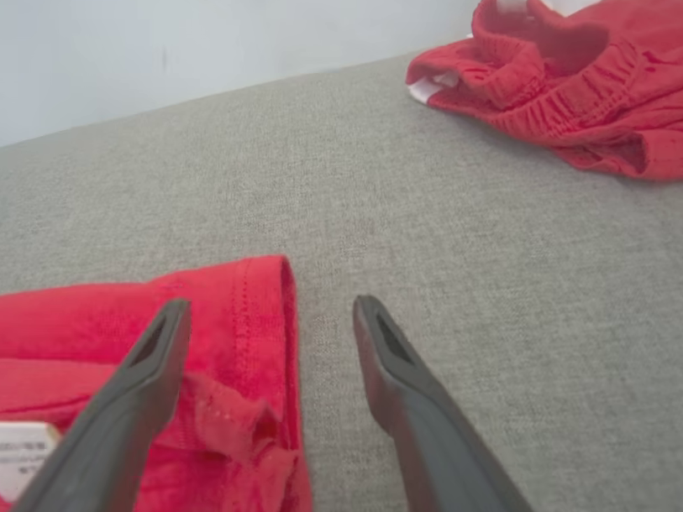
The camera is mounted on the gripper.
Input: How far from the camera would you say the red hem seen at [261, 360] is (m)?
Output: 0.129 m, roughly.
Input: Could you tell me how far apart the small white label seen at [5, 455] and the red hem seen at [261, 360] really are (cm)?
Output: Roughly 7.4 cm in a straight line.
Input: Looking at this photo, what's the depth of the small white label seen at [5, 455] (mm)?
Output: Its depth is about 90 mm.
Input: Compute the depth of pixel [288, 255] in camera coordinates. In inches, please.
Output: Roughly 6.7 in.
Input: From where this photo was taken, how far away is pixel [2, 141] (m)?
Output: 0.497 m.
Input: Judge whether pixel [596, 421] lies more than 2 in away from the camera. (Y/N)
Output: Y
